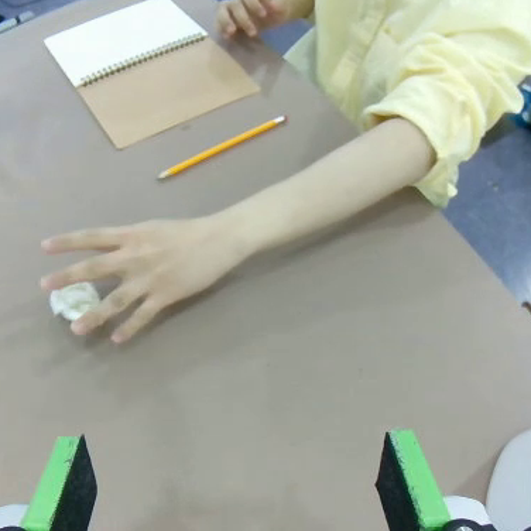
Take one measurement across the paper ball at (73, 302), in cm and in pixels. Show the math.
Physical size: about 5.0 cm
Edge pixels: (50, 309), (99, 295)
Apparent size = sqrt((99 - 50)^2 + (309 - 295)^2) = 51 px
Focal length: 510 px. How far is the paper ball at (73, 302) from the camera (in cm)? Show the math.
Depth = focal length * physical size / apparent size = 510 * 5.0 / 51 = 50.0 cm
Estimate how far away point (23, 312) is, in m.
0.490
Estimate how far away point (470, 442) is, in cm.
45.8
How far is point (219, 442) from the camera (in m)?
0.449
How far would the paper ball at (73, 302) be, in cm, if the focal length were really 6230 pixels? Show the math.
Depth = focal length * physical size / apparent size = 6230 * 5.0 / 51 = 610.8 cm
